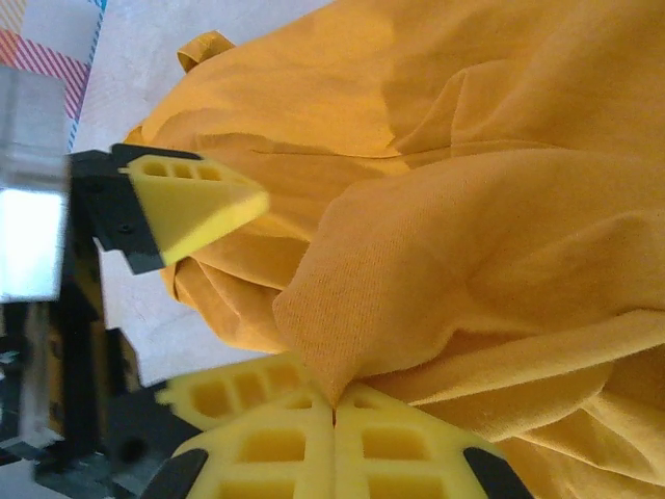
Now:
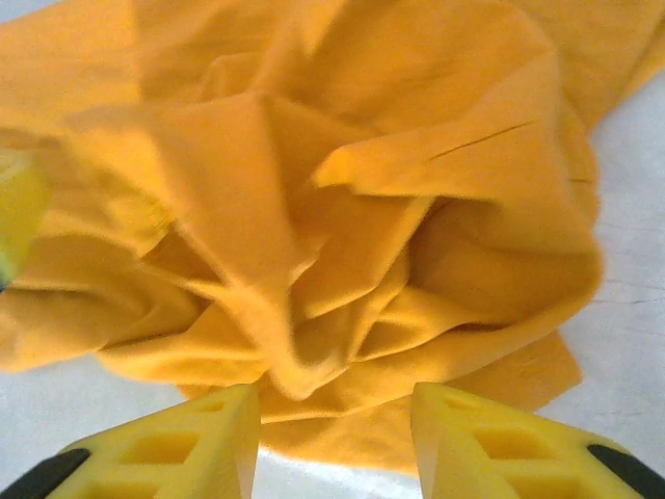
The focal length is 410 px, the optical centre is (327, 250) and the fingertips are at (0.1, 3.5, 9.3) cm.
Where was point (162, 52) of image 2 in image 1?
[403, 61]
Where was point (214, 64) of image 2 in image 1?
[455, 78]
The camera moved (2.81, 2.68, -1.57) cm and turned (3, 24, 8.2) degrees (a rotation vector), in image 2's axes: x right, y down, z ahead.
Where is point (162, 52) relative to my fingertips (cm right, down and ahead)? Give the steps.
Match in image 1: (403, 61)
Lens distortion: small
Without the rotation = (403, 61) rotated by (-3, -24, -8.2) degrees = (203, 86)
Disparity in x = 203 − 162 = 41 px
Pixels from centre = 203 − 327 = -124 px
Depth = (focal length × move right − pixels from centre × move ahead) / disparity = (410 × 2.81 − (-124) × (-1.57)) / 41 = (1152.1 − 194.68) / 41 = 957.42 / 41 = 23.4 cm
Right of the camera ≈ -9.5 cm
Down from the camera ≈ -11.4 cm
From the fingertips = (right, down, depth) − fingertips = (-9.5, -11.4, 23.4) − (0.1, 3.5, 9.3) = (-9.6, -14.9, 14.1) cm
If I closed now, would that point be between the fingertips? no
